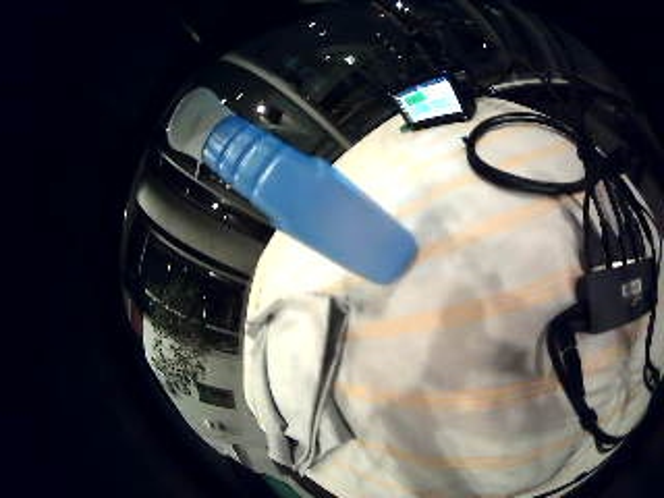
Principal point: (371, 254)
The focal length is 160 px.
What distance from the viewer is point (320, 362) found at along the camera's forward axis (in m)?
0.14

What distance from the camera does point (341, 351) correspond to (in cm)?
15.0
